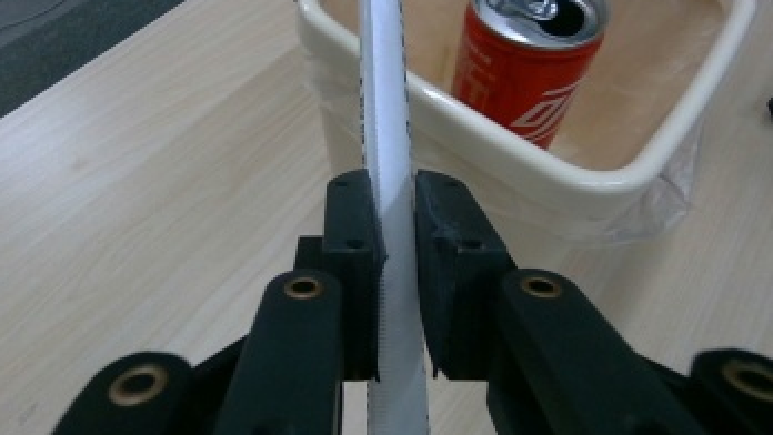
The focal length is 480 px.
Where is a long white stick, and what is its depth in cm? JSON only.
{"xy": [396, 393], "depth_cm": 8.5}
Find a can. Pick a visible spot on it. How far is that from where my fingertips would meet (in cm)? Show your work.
Where the fingertips would meet: pixel (396, 212), depth ≈ 11.4 cm
Can: pixel (536, 16), depth ≈ 19.2 cm
Ahead = object depth − fingertip depth = 19.2 − 11.4 = 7.8 cm
Right of the fingertips ≈ 6.3 cm
Down from the fingertips ≈ -7.3 cm
Total distance = √(ahead² + right² + down²) = √(7.8² + 6.3² + (-7.3)²) = 12.4 cm
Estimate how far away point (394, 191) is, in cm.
10.8
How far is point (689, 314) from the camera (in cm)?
28.1
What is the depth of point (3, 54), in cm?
131.9
